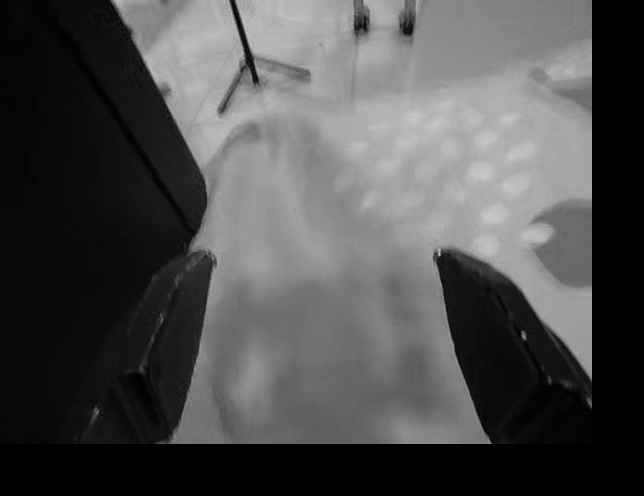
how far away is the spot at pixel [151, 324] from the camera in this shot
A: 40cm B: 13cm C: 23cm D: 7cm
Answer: D
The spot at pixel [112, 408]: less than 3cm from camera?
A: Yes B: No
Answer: B
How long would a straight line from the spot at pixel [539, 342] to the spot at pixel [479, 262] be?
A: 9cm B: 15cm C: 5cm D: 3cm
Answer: D
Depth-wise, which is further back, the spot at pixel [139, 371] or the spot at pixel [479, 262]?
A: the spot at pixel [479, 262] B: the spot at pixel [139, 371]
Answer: A
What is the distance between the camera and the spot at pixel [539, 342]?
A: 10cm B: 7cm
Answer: B
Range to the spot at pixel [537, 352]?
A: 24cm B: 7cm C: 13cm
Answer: B
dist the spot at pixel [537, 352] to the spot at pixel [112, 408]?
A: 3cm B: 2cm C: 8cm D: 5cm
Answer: C
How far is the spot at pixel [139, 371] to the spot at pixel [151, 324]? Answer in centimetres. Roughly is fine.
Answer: 1cm.
